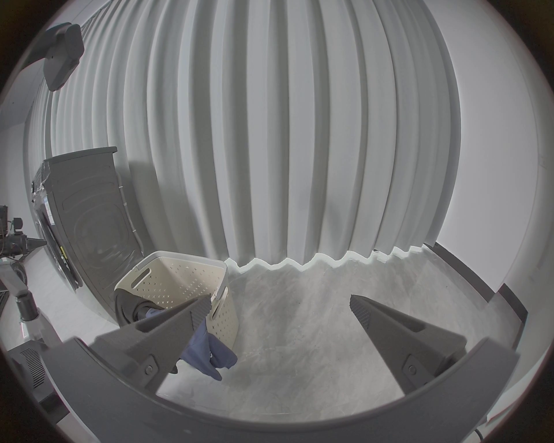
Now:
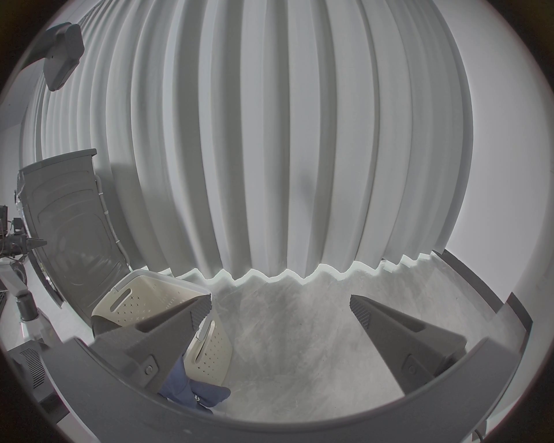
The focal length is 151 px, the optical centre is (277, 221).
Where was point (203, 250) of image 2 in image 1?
[213, 239]
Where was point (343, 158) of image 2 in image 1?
[335, 159]
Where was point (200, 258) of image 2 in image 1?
[209, 246]
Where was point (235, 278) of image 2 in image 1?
[240, 265]
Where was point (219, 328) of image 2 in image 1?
[229, 299]
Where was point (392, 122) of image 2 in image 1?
[379, 126]
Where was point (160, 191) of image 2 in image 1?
[175, 186]
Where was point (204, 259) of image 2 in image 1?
[213, 247]
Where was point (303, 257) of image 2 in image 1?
[301, 246]
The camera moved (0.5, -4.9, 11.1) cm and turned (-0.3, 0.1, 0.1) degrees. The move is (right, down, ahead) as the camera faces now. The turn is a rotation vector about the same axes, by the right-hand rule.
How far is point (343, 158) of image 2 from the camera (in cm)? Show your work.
Match in image 1: (335, 159)
Lens distortion: too large to triangulate
Depth by eye ≈ 61.6 cm
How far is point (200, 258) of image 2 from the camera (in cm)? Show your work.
Match in image 1: (209, 246)
Lens distortion: too large to triangulate
Depth by eye ≈ 74.1 cm
